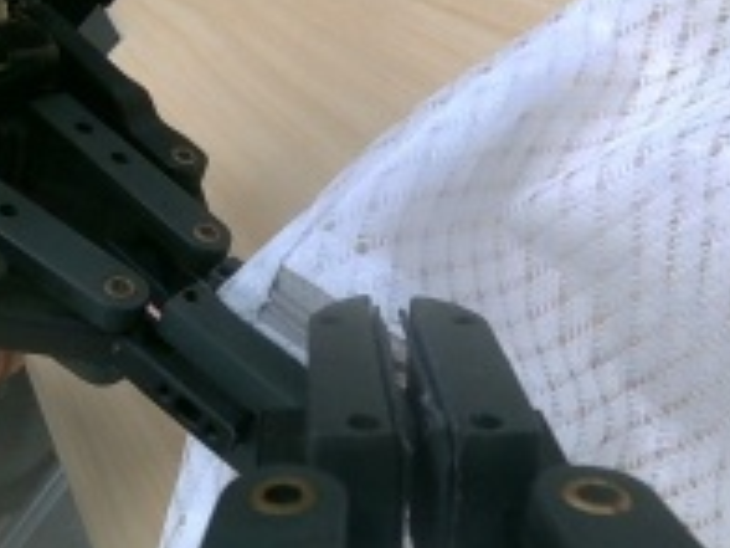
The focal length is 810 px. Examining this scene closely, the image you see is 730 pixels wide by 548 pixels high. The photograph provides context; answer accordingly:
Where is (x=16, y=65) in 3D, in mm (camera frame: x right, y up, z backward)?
(-54, 32, -124)

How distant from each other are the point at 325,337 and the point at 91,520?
0.607 ft

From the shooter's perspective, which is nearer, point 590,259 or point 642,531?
point 642,531

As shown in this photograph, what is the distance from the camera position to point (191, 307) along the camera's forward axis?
106mm

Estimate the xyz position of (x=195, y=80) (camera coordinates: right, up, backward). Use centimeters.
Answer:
(-6.8, 7.6, -32.2)

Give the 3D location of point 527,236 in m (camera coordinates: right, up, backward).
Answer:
(0.034, 0.008, -0.176)

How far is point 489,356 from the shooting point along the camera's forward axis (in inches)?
3.39

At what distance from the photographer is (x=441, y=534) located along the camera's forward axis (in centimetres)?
7.7

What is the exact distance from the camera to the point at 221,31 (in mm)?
325

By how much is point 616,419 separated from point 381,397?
9.0 cm

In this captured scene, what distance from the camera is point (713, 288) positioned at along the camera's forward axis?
148mm

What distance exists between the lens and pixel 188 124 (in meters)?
0.311

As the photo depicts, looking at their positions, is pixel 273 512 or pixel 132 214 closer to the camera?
pixel 273 512

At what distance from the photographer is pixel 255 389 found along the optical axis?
9.5cm

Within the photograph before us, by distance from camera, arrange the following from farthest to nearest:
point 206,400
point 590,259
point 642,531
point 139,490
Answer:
point 139,490
point 590,259
point 206,400
point 642,531

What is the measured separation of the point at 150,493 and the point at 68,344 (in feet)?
0.461

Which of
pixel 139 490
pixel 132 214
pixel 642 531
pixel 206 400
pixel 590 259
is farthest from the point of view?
pixel 139 490

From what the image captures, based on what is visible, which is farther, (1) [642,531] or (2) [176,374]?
(2) [176,374]

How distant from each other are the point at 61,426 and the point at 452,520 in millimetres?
232

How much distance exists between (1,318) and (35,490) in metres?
1.444

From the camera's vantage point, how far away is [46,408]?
0.940 ft

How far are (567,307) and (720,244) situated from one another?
0.032 m

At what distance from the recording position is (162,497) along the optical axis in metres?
0.229
